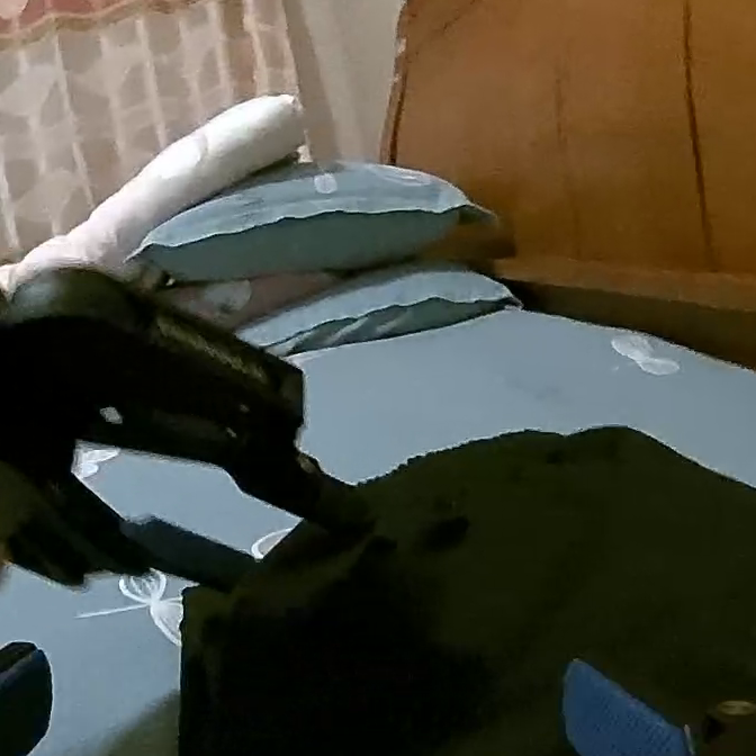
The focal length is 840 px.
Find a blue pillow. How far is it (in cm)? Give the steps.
Position in the image: (298, 215)
Endpoints: (154, 229), (473, 204)
Apparent size = sqrt((473 - 154)**2 + (229 - 204)**2) = 320 px
Physical size ~ 39.9 cm
Depth = focal length * physical size / apparent size = 840 * 39.9 / 320 = 104.7 cm
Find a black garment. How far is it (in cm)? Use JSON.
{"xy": [611, 560], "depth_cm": 26.2}
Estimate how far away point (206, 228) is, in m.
0.98
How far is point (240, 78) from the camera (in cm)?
231.4
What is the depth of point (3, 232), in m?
2.34
